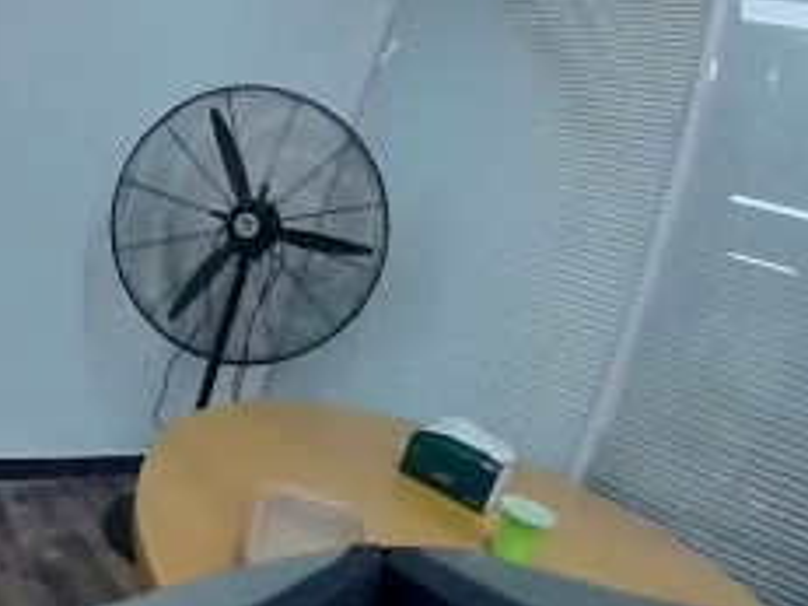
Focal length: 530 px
Question: Tell me how wide the fan is.
Answer: For the fan, the width is 0.76 m.

